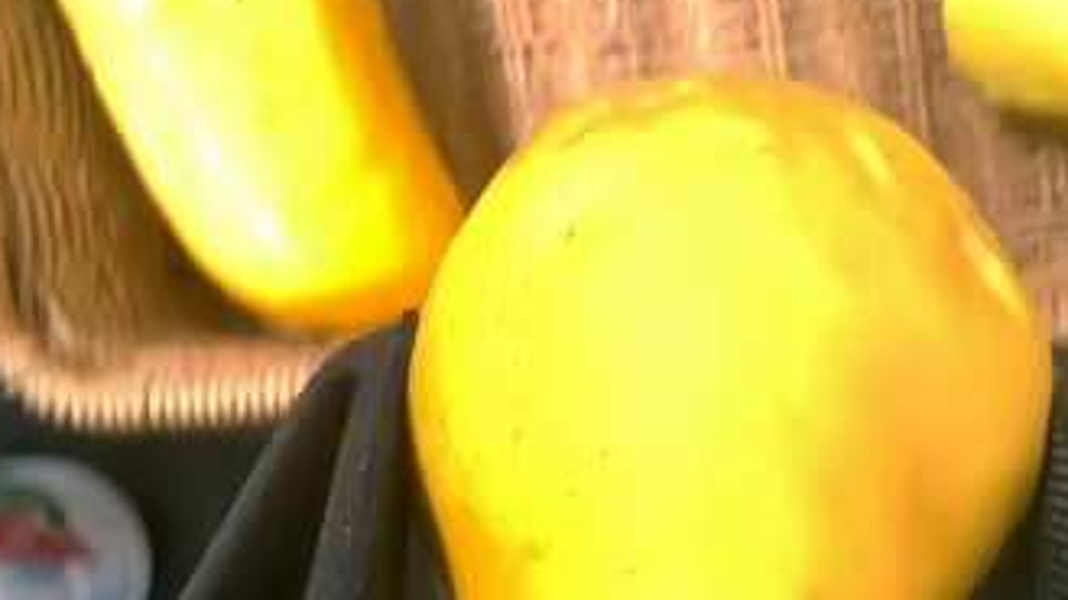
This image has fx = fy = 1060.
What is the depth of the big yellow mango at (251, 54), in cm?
21.3
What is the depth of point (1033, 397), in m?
0.110
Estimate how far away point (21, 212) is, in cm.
20.2
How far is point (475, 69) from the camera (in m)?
0.240
